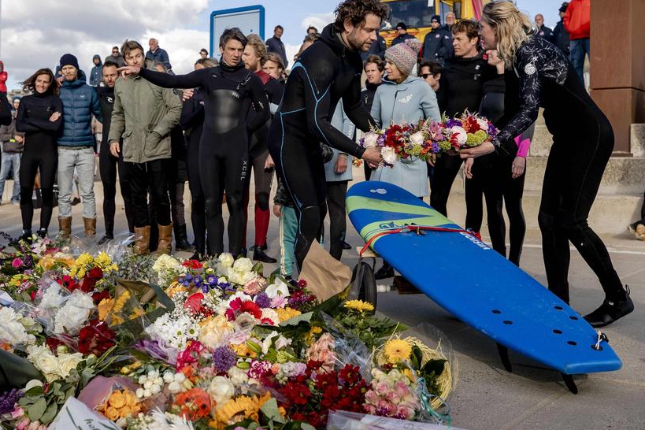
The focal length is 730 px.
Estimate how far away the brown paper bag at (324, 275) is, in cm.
390.6
